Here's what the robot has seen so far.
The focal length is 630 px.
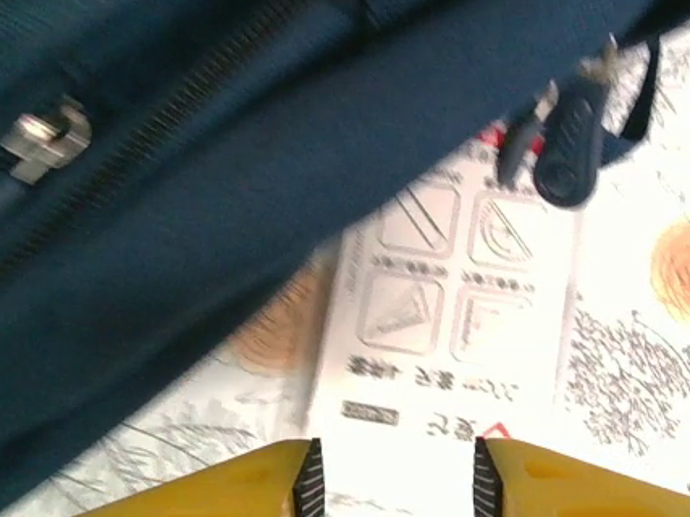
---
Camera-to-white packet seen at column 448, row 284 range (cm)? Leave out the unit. 20.5
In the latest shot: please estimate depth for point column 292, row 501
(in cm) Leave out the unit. 7.9
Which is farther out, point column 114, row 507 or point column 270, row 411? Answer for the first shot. point column 270, row 411
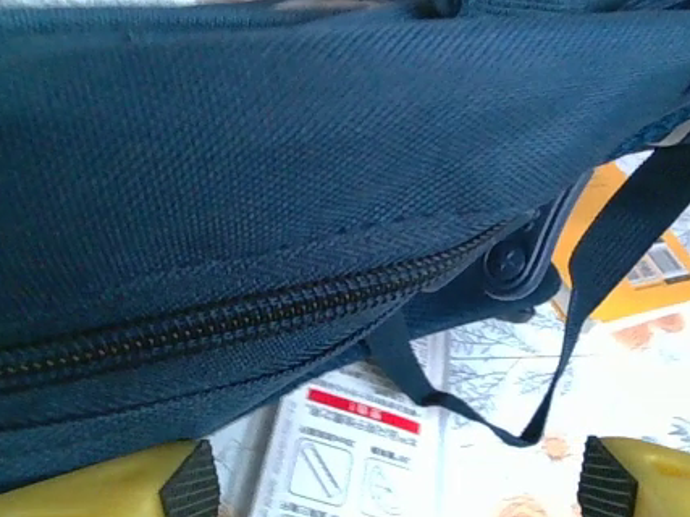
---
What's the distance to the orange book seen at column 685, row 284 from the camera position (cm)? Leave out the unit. 43.0
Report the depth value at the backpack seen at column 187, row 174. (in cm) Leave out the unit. 6.4
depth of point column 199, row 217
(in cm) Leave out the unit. 6.8
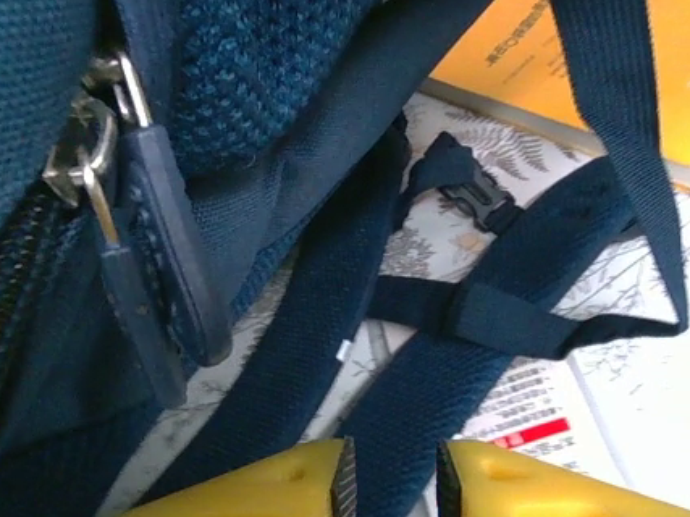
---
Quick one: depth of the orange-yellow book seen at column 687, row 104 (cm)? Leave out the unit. 32.1
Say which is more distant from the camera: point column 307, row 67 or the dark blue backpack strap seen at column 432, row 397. dark blue backpack strap seen at column 432, row 397
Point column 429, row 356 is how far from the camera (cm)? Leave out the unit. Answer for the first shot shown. 20.2
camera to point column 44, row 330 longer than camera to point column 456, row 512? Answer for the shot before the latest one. no
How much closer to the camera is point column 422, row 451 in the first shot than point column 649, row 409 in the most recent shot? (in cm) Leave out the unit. 5.2
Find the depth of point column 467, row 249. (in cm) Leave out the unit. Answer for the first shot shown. 20.6
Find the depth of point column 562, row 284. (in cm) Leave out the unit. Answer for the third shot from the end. 20.7
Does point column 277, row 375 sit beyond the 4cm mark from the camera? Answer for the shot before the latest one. yes
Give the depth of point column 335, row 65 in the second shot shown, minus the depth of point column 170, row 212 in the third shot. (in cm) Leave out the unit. -2.0
